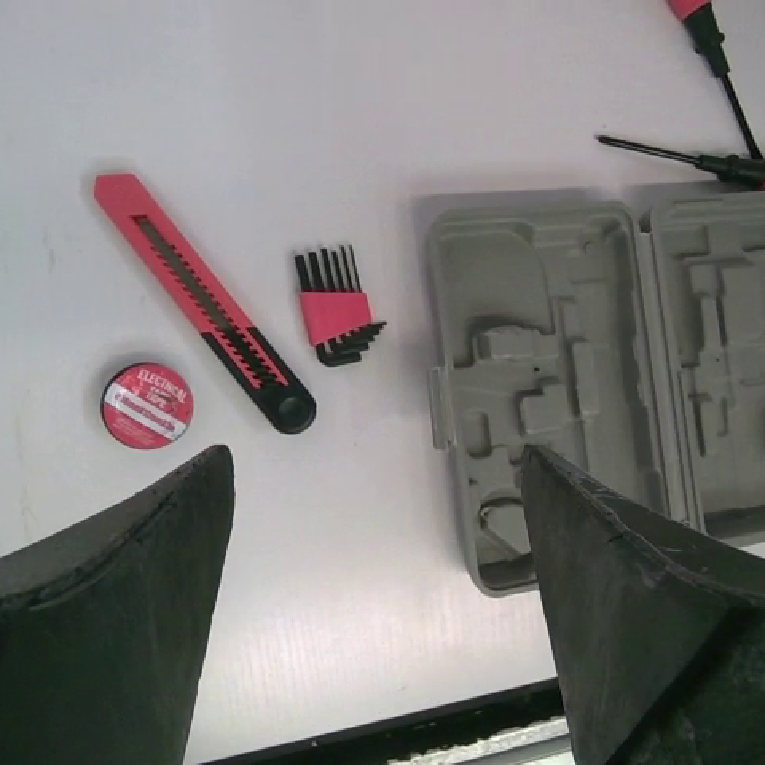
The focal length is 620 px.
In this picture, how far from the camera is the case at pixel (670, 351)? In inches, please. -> About 13.6 in.
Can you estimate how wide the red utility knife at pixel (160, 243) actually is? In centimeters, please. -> About 2.3 cm.
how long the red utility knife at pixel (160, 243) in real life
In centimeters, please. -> About 15.9 cm.
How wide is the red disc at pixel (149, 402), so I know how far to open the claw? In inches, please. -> About 1.6 in.
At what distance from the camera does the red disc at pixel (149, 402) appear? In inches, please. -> About 11.9 in.
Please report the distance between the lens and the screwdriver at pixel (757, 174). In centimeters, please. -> About 37.1 cm.
